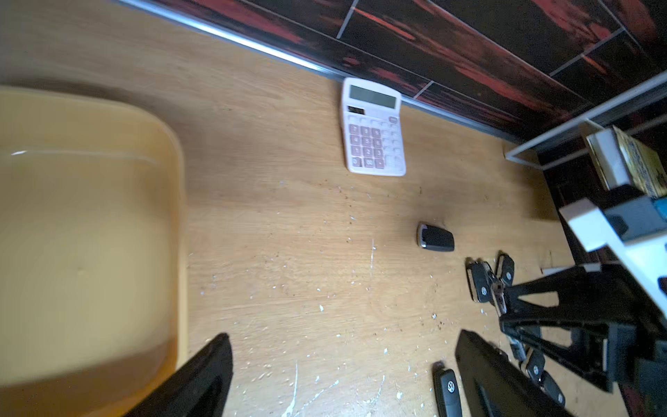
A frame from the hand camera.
If a grasp were aimed at the exact centre of this view, on which side of the black key fob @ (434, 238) would the gripper close, left or right?
Left
Which side of the image centre is crowded by the black key fob, right or left?
Right
